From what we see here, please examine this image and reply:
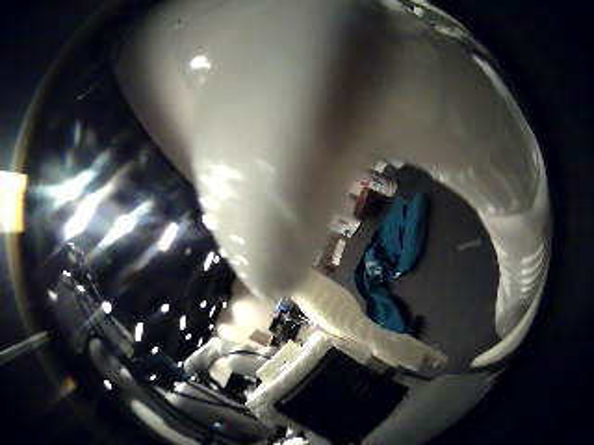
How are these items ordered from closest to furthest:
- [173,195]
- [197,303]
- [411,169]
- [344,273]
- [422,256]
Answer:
1. [422,256]
2. [411,169]
3. [344,273]
4. [173,195]
5. [197,303]

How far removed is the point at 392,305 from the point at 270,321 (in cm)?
645.2

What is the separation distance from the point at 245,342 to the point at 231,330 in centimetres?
83.5

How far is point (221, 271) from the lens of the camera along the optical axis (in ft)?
16.967

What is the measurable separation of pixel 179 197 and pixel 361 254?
397.7 cm

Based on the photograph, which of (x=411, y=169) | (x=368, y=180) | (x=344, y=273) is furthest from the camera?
(x=344, y=273)

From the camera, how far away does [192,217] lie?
337.5cm

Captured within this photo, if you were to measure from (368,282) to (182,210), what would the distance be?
13.636 feet

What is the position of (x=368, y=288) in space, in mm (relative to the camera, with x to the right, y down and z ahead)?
(205, 191, 342)

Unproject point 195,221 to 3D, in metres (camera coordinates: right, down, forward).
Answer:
(-2.866, 0.038, 3.524)

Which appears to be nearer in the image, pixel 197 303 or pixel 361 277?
pixel 361 277

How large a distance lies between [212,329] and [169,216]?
5621 mm

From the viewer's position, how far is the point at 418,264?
9.61 inches

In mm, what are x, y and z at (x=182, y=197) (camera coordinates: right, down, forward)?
(-2870, -583, 2952)

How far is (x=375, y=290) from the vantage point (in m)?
0.331

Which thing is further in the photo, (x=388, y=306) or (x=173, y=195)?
(x=173, y=195)

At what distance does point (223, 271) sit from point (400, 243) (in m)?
6.301

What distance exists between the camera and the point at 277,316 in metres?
5.274

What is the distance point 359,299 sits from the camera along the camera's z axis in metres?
0.456

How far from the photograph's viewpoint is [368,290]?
33.9 cm

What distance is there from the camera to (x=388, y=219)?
0.456 m

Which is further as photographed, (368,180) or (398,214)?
(368,180)

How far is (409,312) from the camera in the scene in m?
0.203
